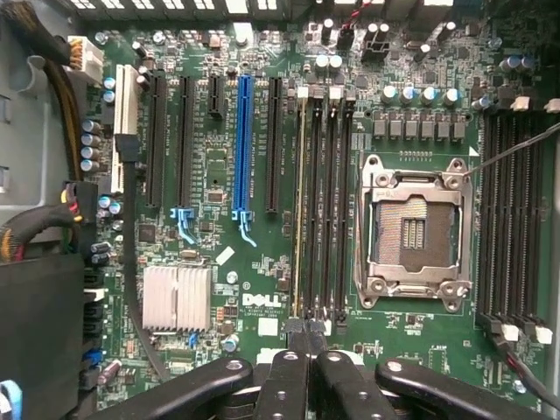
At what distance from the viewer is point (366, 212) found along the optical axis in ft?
0.76

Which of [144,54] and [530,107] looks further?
[144,54]

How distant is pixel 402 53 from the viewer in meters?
0.23

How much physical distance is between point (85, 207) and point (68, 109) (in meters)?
0.07

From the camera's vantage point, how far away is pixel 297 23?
23.6 centimetres

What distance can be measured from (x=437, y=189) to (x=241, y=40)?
16.6 cm

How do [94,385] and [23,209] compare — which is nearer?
[23,209]

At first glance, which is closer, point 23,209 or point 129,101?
point 23,209

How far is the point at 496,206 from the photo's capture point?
227 mm

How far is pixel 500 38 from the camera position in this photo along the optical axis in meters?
0.23

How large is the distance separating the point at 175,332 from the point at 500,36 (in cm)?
29.8

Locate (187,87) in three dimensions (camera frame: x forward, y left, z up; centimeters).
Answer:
(23.0, 6.1, 8.5)

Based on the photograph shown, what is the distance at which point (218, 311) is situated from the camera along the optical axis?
23.7cm

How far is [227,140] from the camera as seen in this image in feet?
0.78

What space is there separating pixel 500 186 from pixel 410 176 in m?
0.06

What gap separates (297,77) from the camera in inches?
9.28

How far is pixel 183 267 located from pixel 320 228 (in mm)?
98

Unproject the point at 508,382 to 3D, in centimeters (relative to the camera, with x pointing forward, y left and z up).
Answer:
(22.9, -15.4, -11.3)

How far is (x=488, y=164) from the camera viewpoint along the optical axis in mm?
202

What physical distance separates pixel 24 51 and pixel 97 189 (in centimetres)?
9.1

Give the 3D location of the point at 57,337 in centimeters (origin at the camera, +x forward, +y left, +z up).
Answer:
(19.6, 12.7, -7.1)
